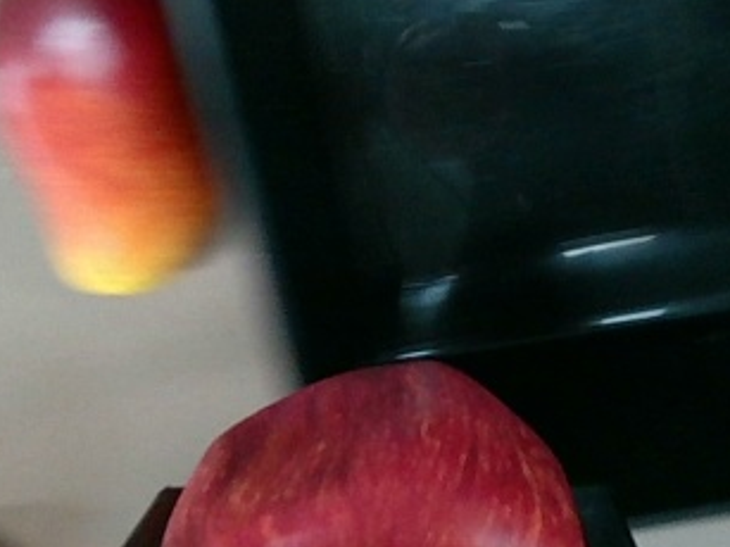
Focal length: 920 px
Input: Which one's nearer, the spot at pixel x=108, y=229 or the apple at x=367, y=514?
A) the apple at x=367, y=514
B) the spot at pixel x=108, y=229
Output: A) the apple at x=367, y=514
Input: What distance separates the spot at pixel x=614, y=514 from the camera?
A) 14 cm
B) 9 cm
Output: A) 14 cm
Input: Can you estimate how far the apple at x=367, y=514 is from the spot at pixel x=593, y=507? Use centimeters. Roughly is fine.
Output: 4 cm
Input: What's the distance between the spot at pixel x=645, y=219 and the spot at pixel x=374, y=79?
A) 5 cm
B) 1 cm
C) 2 cm
D) 11 cm
Output: D) 11 cm
